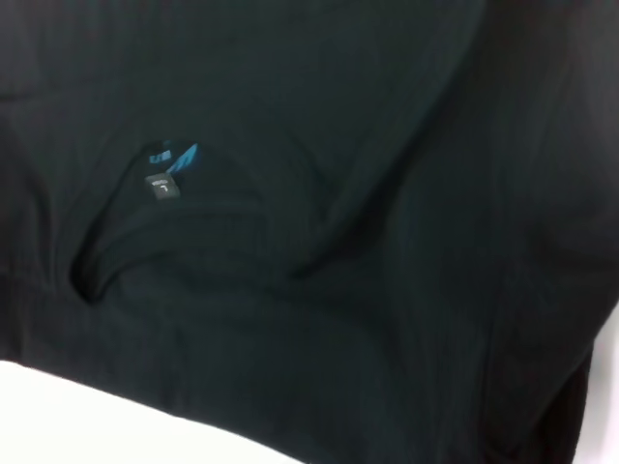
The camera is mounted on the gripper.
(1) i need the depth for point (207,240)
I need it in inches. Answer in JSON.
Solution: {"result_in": 12.8}
